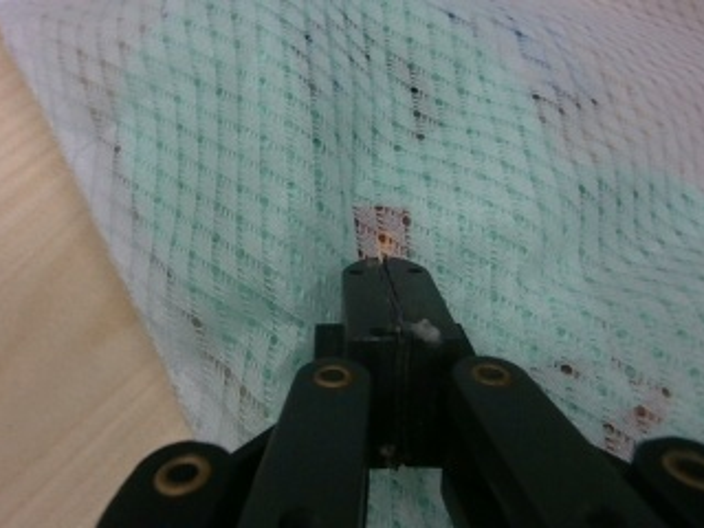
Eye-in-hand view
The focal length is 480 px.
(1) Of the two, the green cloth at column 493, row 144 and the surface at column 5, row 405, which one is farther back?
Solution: The green cloth at column 493, row 144.
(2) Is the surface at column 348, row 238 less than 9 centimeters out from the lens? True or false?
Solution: False.
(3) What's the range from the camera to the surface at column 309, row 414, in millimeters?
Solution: 64 millimeters.
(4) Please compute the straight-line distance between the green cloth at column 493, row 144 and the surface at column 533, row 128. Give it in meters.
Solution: 0.020 meters.
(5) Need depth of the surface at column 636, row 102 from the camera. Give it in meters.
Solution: 0.157 meters.
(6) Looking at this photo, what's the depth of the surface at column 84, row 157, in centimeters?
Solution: 12.7 centimeters.
